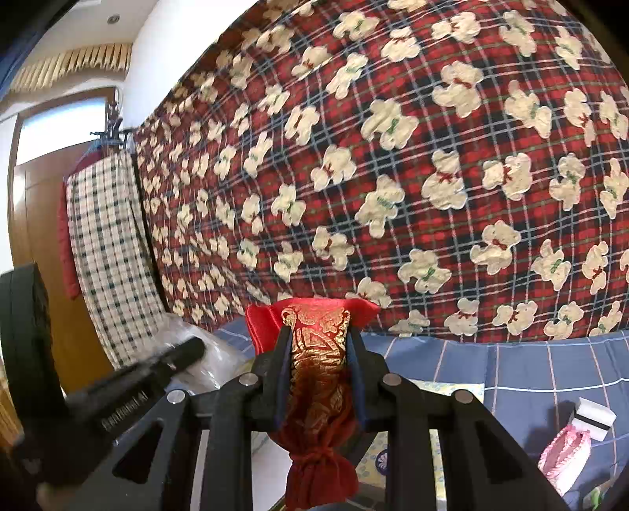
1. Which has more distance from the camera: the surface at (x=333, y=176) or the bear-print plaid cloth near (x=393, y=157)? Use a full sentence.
Seen from the camera, of the bear-print plaid cloth near (x=393, y=157) and the surface at (x=333, y=176) the further one is the surface at (x=333, y=176).
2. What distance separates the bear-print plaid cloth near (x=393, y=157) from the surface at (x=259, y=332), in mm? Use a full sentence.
Between the bear-print plaid cloth near (x=393, y=157) and the surface at (x=259, y=332), the distance is 264 millimetres.
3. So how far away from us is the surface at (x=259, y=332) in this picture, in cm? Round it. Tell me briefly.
The depth of the surface at (x=259, y=332) is 12 centimetres.
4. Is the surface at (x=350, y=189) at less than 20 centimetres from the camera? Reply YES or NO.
NO
